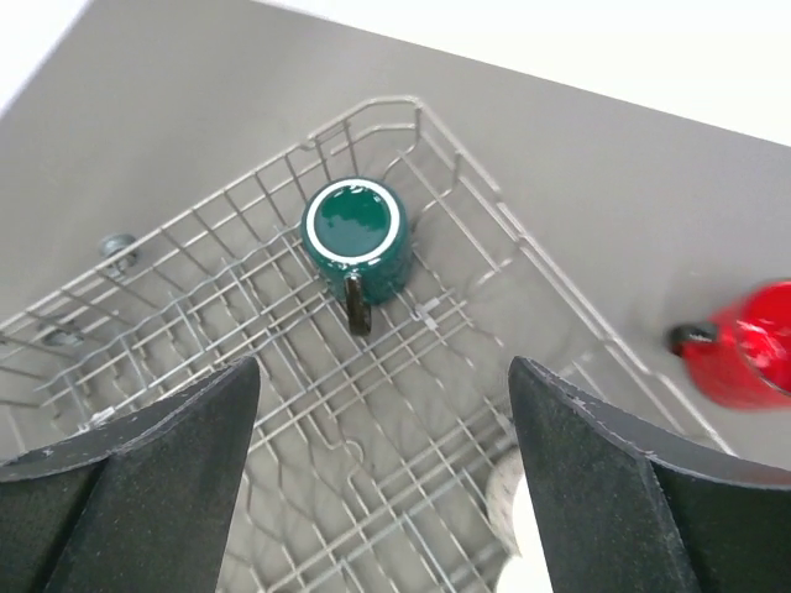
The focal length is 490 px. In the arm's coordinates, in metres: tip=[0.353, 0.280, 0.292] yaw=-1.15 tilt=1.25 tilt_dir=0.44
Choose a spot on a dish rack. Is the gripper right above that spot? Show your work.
Dish rack: at (383, 429)
Spot straight below the gripper: (411, 446)
Error right in the image ≈ -0.023 m
Error up in the image ≈ 0.015 m
Image right, in the arm's axes = (cos(yaw), sin(yaw)) = (cos(-1.15), sin(-1.15)) = (0.408, -0.913)
Image up, in the arm's axes = (-sin(yaw), cos(yaw)) = (0.913, 0.408)
Move = error right × image right + error up × image up = -0.023 × (0.408, -0.913) + 0.015 × (0.913, 0.408) = (0.004, 0.027) m
New position = tip + move = (0.353, 0.280) + (0.004, 0.027) = (0.357, 0.307) m
Length of the move = √(0.004² + 0.027²) = 0.027 m
Lined up (within 0.02 m)? 0.027 ≥ 0.02, so no
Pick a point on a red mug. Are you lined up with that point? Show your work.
Red mug: at (734, 352)
Spot straight below the gripper: (411, 446)
Error right in the image ≈ 0.230 m
Error up in the image ≈ 0.055 m
Image right, in the arm's axes = (cos(yaw), sin(yaw)) = (cos(-1.15), sin(-1.15)) = (0.408, -0.913)
Image up, in the arm's axes = (-sin(yaw), cos(yaw)) = (0.913, 0.408)
Move = error right × image right + error up × image up = 0.230 × (0.408, -0.913) + 0.055 × (0.913, 0.408) = (0.144, -0.188) m
New position = tip + move = (0.353, 0.280) + (0.144, -0.188) = (0.497, 0.092) m
Length of the move = √(0.144² + (-0.188)²) = 0.237 m
Lined up (within 0.02 m)? 0.237 ≥ 0.02, so no
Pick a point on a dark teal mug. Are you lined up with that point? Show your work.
Dark teal mug: at (355, 222)
Spot straight below the gripper: (411, 446)
Error right in the image ≈ -0.038 m
Error up in the image ≈ 0.156 m
Image right, in the arm's axes = (cos(yaw), sin(yaw)) = (cos(-1.15), sin(-1.15)) = (0.408, -0.913)
Image up, in the arm's axes = (-sin(yaw), cos(yaw)) = (0.913, 0.408)
Move = error right × image right + error up × image up = -0.038 × (0.408, -0.913) + 0.156 × (0.913, 0.408) = (0.127, 0.098) m
New position = tip + move = (0.353, 0.280) + (0.127, 0.098) = (0.480, 0.378) m
Length of the move = √(0.127² + 0.098²) = 0.160 m
Lined up (within 0.02 m)? 0.160 ≥ 0.02, so no
